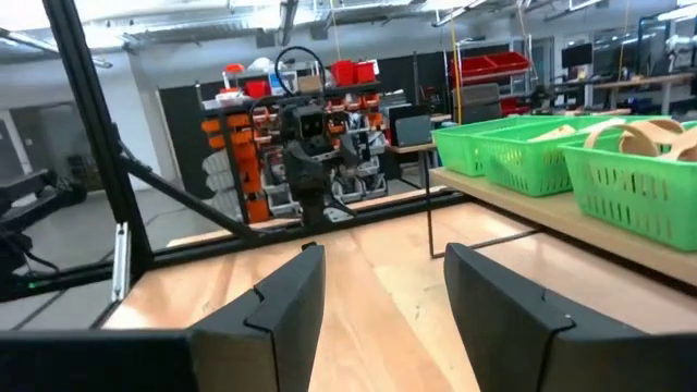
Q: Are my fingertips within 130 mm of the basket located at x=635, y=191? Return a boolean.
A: False
